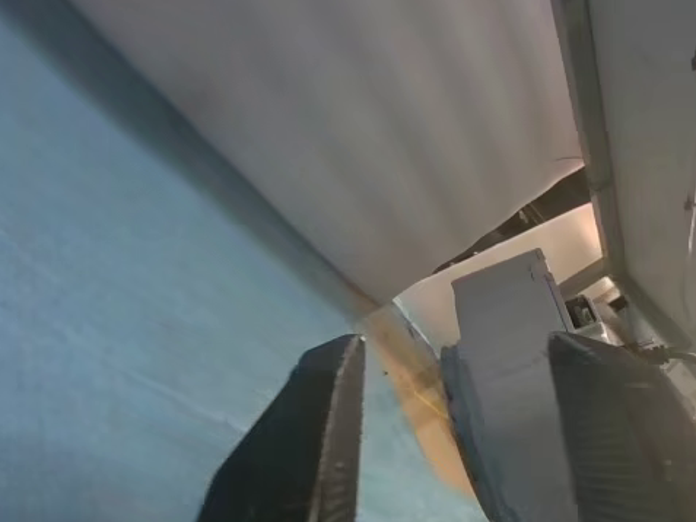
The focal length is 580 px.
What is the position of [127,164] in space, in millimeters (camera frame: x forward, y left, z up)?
(440, 162, 71)

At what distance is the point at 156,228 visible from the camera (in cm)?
41.1

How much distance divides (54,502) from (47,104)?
0.284 metres

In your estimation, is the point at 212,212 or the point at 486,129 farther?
the point at 486,129

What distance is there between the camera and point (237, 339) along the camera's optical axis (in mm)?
409

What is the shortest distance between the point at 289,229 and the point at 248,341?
1.249 feet

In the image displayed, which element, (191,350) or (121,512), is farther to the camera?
(191,350)

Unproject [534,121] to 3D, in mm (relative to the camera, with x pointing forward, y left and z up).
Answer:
(789, -259, 192)

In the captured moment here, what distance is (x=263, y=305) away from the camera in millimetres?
505

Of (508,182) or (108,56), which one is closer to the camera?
(108,56)

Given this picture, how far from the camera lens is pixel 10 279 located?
0.245 m

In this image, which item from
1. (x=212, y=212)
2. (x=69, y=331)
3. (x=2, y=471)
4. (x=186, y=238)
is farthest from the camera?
(x=212, y=212)

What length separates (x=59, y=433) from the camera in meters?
0.211

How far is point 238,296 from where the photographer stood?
1.525ft

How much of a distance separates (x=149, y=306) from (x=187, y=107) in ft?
1.160

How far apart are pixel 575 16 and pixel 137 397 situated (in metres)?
0.523

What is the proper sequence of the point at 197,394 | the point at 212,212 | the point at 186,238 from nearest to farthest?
the point at 197,394 < the point at 186,238 < the point at 212,212

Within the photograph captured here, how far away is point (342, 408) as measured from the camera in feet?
0.260

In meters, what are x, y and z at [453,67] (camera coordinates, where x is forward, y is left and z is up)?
(0.692, -0.126, 0.230)

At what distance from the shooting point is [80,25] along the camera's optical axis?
548 mm

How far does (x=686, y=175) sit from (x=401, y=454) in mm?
390

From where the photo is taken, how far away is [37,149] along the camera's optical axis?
33.7 centimetres

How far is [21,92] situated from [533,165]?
0.671 metres
